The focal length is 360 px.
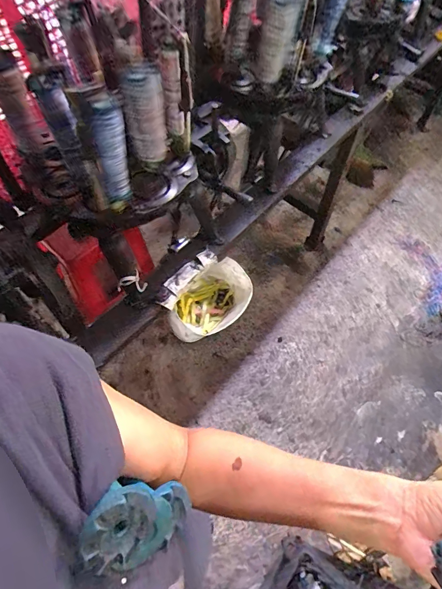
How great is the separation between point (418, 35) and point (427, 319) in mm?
1035

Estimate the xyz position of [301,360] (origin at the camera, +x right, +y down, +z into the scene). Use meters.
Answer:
(0.314, 0.256, 1.379)

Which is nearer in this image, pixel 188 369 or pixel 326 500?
pixel 326 500

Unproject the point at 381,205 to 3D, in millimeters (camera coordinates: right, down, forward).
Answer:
(801, -445, 1774)

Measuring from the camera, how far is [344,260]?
1.599m

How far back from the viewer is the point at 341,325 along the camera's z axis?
1.453 metres

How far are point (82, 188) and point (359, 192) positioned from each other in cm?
154.2

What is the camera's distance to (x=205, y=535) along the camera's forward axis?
0.466 meters

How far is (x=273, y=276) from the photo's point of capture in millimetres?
1587

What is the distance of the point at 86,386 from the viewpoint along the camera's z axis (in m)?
0.229

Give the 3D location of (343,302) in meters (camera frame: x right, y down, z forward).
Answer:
(0.518, 0.032, 1.507)

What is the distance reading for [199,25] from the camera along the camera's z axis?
0.686 meters

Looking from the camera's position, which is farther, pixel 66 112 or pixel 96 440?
pixel 66 112

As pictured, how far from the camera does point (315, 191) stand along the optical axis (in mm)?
1808

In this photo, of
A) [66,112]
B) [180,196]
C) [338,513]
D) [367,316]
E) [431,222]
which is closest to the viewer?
[338,513]

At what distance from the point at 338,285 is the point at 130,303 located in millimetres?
1072

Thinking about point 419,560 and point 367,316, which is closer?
point 419,560

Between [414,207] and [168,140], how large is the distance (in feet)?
4.966

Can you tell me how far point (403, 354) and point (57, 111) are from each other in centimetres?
140.0

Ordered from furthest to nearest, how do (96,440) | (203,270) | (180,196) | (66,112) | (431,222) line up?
1. (431,222)
2. (203,270)
3. (180,196)
4. (66,112)
5. (96,440)

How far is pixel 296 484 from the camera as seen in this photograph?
301 mm

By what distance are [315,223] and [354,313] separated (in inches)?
16.85

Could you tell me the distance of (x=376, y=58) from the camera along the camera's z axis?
3.525ft
